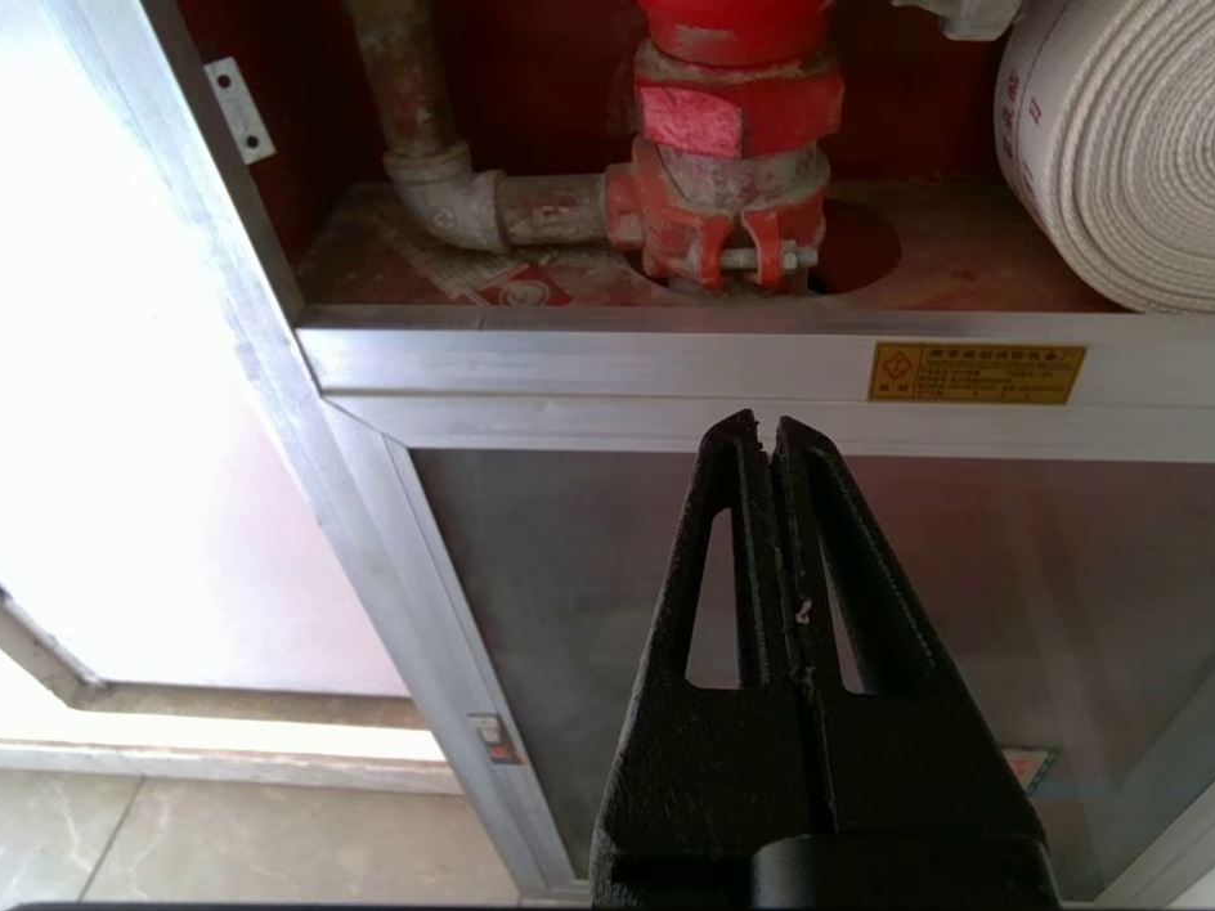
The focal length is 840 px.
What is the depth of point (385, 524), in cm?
47.9
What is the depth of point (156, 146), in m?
0.318
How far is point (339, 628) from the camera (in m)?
0.975
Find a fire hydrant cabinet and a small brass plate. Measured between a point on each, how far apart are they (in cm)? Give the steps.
Fire hydrant cabinet: pixel (667, 373), depth: about 38.1 cm
Small brass plate: pixel (976, 373), depth: about 36.6 cm
Offset across the image: about 13.6 cm
Depth offset = 38.1 - 36.6 = 1.5 cm
Total distance = sqrt(offset across the image^2 + depth offset^2) = sqrt(13.6^2 + 1.5^2) = 13.7 cm
